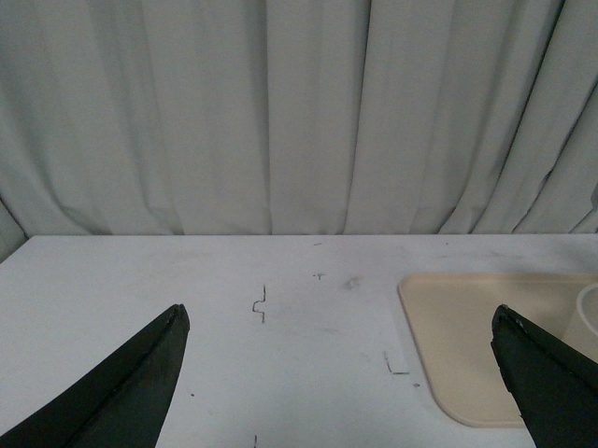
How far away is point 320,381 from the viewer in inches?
14.76

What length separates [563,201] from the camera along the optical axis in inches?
22.56

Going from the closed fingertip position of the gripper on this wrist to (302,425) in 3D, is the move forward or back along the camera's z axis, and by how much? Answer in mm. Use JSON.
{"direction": "forward", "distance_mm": 233}

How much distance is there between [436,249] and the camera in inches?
23.03

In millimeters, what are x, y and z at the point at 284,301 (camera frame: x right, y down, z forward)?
(-18, 93, 479)

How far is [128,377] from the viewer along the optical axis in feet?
0.235

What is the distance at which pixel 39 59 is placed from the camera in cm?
44.5

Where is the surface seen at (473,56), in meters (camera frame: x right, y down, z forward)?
(0.213, -0.211, 0.450)

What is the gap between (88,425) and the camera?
6.1 cm

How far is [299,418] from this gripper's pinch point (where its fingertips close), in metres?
0.283

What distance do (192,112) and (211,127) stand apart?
0.029 meters

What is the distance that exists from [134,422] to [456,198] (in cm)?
57.9

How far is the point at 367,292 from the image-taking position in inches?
19.45

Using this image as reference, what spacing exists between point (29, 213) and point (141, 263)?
0.209 meters

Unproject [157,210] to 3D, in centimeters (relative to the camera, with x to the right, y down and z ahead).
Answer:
(-22.0, -3.0, 58.0)

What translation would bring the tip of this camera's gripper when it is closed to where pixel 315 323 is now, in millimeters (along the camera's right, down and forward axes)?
(11, 91, 345)

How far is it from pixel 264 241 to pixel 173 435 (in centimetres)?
32.7

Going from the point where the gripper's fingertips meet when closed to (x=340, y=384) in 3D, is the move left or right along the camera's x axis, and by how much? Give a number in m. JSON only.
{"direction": "right", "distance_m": 0.033}

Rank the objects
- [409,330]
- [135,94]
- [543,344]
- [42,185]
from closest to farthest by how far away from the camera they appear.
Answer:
1. [543,344]
2. [409,330]
3. [135,94]
4. [42,185]

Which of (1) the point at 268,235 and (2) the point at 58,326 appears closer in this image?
(2) the point at 58,326

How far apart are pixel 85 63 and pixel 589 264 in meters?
0.737

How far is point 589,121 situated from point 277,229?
0.456 meters

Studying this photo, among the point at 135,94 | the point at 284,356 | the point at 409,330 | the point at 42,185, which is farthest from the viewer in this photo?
the point at 42,185

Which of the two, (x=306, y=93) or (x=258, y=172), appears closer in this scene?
(x=306, y=93)

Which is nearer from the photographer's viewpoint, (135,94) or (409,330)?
(409,330)

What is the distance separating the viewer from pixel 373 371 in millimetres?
386

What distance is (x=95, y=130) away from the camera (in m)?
0.481
